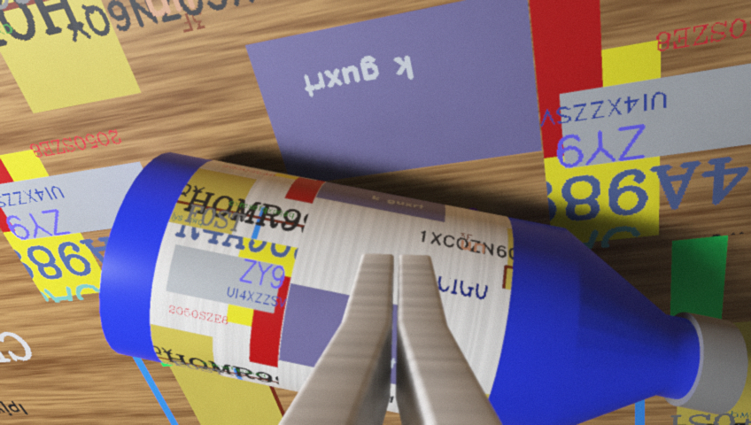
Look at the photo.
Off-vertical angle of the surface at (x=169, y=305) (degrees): 71
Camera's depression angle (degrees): 58
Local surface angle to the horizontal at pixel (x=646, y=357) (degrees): 45
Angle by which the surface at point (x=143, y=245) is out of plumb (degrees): 50
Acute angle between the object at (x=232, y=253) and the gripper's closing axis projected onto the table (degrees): 8
